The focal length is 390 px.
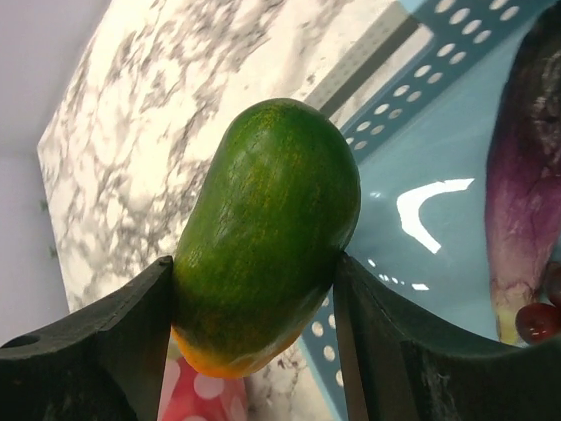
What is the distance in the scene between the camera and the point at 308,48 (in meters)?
0.31

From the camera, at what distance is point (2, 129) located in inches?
28.52

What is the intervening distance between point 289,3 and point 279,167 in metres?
0.26

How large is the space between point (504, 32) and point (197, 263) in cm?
19.9

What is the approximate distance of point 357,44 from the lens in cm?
18.4

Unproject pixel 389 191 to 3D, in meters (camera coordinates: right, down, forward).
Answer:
(0.074, -0.013, 0.265)

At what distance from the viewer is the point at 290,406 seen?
34.5 cm

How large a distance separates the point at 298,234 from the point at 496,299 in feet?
0.48

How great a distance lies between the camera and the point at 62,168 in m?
0.69

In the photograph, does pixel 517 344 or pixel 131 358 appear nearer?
pixel 131 358

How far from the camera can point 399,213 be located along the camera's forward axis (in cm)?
26.2

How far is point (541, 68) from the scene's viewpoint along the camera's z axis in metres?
0.17

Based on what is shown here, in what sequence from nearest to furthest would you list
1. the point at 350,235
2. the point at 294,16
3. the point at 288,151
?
the point at 288,151 → the point at 350,235 → the point at 294,16

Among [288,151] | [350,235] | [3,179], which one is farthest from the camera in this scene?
[3,179]

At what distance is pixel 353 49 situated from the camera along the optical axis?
0.610ft

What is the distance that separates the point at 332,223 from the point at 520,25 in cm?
17.0

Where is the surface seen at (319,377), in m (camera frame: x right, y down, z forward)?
(0.021, 0.091, 0.212)

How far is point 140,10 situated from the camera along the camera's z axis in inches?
18.93

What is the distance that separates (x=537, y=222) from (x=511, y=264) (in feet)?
0.08

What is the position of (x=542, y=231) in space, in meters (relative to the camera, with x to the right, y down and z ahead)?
(0.122, 0.010, 0.181)

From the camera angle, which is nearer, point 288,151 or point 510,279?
point 288,151

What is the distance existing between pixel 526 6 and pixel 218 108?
0.27 meters

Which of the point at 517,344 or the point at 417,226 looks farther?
the point at 417,226
